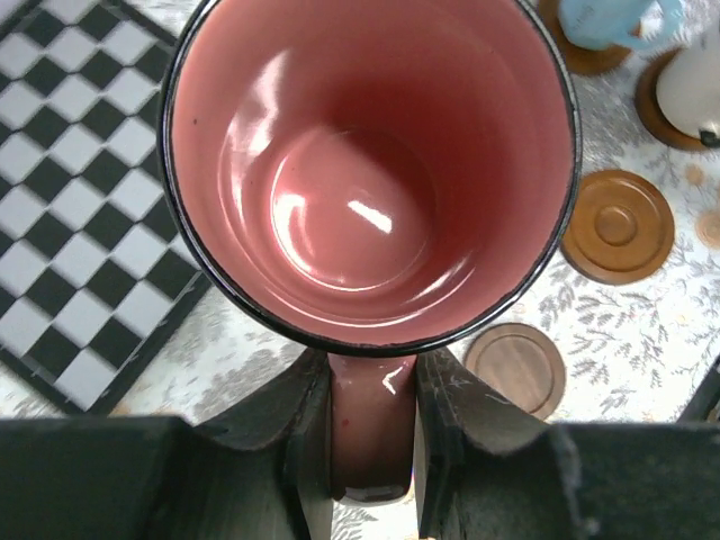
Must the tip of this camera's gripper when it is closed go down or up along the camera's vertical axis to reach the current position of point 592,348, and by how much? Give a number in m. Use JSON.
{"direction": "down", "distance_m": 0.050}

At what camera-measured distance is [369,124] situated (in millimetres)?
137

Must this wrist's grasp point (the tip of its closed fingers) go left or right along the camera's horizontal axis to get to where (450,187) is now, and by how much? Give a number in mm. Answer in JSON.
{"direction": "right", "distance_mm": 19}

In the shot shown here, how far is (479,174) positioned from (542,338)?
33.3cm

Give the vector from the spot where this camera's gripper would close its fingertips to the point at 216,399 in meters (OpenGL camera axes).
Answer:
(-0.129, -0.091, -0.271)

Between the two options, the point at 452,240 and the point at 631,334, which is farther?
the point at 631,334

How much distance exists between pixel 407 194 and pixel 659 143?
0.435 m

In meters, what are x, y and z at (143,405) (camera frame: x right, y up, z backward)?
(-0.184, -0.116, -0.421)

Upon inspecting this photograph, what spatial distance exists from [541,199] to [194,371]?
0.384 metres

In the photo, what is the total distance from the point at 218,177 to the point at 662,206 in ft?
1.479

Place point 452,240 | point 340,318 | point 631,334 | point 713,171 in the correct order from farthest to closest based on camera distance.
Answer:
1. point 713,171
2. point 631,334
3. point 452,240
4. point 340,318

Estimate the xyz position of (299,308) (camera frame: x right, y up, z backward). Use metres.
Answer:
(-0.013, -0.008, -0.107)

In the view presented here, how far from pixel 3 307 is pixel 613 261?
0.529 m

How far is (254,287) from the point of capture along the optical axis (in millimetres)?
99

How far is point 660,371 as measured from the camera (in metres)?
0.414

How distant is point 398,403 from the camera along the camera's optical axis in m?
0.110

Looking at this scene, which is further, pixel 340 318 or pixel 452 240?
pixel 452 240

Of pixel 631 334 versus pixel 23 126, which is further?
pixel 23 126

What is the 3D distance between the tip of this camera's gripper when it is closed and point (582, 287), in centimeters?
34.4

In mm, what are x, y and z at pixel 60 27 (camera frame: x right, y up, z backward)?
(-281, 228, -470)

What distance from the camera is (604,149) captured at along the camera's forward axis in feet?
1.494

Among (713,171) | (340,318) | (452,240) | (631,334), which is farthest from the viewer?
(713,171)

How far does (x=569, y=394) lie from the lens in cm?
41.3

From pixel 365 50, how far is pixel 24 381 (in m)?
0.424

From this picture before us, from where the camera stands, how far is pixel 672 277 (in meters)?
0.430

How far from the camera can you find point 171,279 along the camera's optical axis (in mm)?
420

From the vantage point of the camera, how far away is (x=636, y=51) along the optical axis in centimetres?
47.5
